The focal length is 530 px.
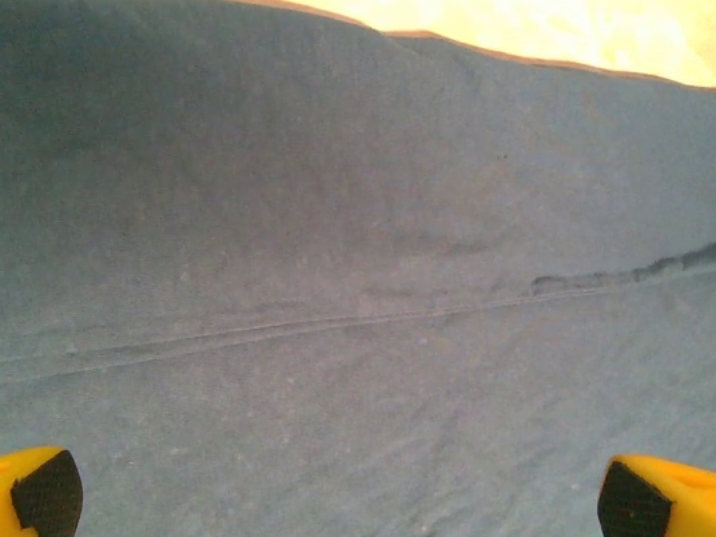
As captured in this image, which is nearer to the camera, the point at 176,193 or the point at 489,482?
the point at 176,193

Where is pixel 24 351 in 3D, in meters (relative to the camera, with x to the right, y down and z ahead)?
(-0.100, 0.025, 0.152)

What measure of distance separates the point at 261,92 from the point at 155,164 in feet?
0.152

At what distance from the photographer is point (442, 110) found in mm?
225

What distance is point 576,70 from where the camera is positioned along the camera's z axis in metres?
0.264

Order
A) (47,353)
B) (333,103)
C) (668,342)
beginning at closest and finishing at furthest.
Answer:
(47,353) → (333,103) → (668,342)

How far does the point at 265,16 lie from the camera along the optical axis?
18.9 cm

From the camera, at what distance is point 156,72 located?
172 millimetres

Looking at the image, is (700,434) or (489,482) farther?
(700,434)

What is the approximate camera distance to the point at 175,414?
17.2 cm

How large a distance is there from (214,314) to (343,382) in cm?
5.7

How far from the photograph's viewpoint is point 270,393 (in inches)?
7.41

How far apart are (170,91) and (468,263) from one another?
13.7 cm

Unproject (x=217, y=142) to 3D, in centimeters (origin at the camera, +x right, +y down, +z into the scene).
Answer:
(-4.9, -4.3, 18.1)

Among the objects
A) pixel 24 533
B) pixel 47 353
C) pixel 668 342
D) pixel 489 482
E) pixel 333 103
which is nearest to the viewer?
pixel 24 533

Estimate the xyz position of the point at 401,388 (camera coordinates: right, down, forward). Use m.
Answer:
(0.018, 0.049, 0.215)

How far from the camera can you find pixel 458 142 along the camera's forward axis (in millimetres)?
230

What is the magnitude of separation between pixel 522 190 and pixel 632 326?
0.103 meters

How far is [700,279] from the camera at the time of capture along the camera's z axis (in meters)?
0.312

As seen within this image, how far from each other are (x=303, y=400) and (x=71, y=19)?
14.8 centimetres

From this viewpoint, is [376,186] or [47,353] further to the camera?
[376,186]

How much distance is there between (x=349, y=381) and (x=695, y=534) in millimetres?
141

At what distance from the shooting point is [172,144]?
0.570 feet
